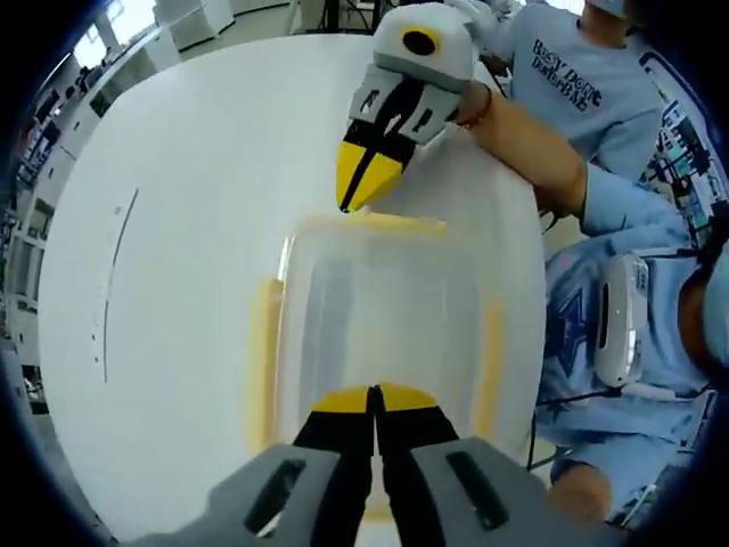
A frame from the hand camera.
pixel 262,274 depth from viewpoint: 8.1 inches.
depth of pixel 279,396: 7.1 inches.
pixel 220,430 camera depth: 6.5 inches.
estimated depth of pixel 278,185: 8.9 inches.
